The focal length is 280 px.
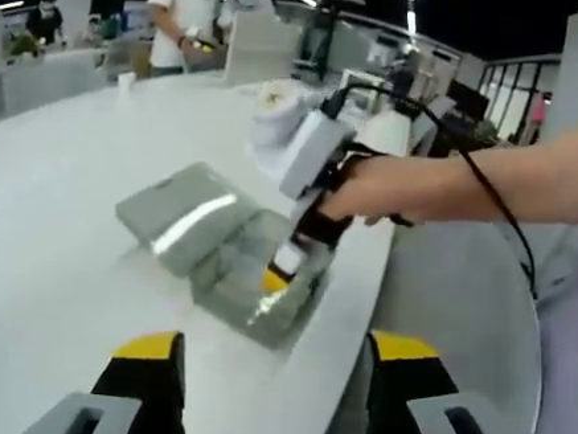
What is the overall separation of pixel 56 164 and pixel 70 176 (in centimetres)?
7.7

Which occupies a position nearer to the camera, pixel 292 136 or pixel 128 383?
pixel 128 383

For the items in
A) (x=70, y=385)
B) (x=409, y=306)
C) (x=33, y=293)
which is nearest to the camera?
(x=70, y=385)

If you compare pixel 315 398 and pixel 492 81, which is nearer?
pixel 315 398

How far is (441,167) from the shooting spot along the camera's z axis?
182mm

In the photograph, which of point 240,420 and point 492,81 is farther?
point 492,81

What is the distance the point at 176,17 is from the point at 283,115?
166.1 cm

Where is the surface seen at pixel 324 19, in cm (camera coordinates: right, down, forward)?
(31.3, -157.0, 183.3)

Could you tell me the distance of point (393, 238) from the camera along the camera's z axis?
499 millimetres

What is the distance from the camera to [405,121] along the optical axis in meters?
1.50

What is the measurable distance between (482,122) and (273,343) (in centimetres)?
391.1

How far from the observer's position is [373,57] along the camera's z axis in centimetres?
470.9

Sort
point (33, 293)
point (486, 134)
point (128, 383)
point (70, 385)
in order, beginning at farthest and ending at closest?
point (486, 134) → point (33, 293) → point (70, 385) → point (128, 383)

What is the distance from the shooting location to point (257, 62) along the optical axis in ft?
4.22

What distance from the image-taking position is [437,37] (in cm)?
423.3

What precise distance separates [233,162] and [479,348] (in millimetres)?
544

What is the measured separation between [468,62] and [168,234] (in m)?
6.39

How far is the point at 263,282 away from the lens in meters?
0.28

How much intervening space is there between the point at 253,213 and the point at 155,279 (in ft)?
0.51

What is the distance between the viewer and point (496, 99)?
4.19 meters

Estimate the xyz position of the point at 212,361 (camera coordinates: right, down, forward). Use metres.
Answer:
(-0.073, 0.143, 0.243)

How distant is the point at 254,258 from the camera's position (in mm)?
312

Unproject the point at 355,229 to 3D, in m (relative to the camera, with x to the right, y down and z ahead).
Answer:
(0.116, 0.022, 0.486)
